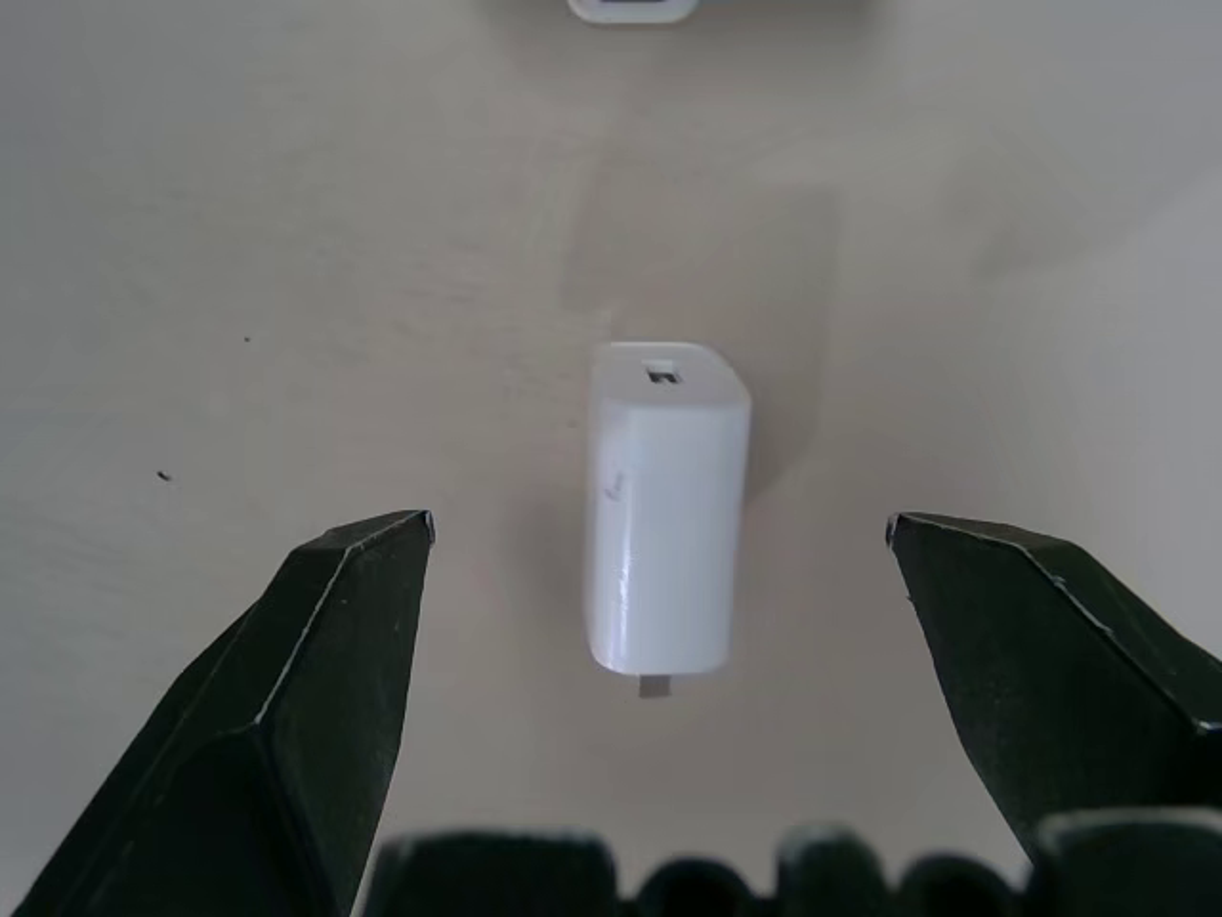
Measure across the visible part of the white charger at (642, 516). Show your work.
Real size ~ 2.4 cm
Endpoints: (586, 515), (739, 520)
Apparent size = sqrt((739 - 586)**2 + (520 - 515)**2) = 153 px
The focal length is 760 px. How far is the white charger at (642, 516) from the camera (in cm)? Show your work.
Depth = focal length * real size / apparent size = 760 * 2.4 / 153 = 11.9 cm
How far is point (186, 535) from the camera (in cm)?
14.5
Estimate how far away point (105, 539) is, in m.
0.143
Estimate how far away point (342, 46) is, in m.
0.120
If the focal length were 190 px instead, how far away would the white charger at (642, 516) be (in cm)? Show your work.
Depth = focal length * real size / apparent size = 190 * 2.4 / 153 = 3.0 cm
